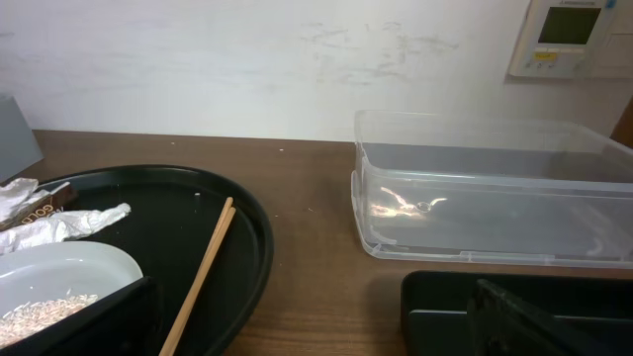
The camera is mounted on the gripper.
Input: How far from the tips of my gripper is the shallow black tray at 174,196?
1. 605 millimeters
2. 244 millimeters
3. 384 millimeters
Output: 3. 384 millimeters
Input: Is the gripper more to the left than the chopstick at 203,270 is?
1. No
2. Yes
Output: 1. No
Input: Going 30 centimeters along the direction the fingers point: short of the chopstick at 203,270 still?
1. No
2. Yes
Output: 1. No
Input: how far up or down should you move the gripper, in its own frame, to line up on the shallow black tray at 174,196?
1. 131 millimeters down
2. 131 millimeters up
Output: 1. 131 millimeters down
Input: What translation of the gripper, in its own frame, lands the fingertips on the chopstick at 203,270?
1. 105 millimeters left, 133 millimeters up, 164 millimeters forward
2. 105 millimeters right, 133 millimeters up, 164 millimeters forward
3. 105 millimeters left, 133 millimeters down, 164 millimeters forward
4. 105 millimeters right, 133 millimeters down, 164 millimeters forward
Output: 3. 105 millimeters left, 133 millimeters down, 164 millimeters forward
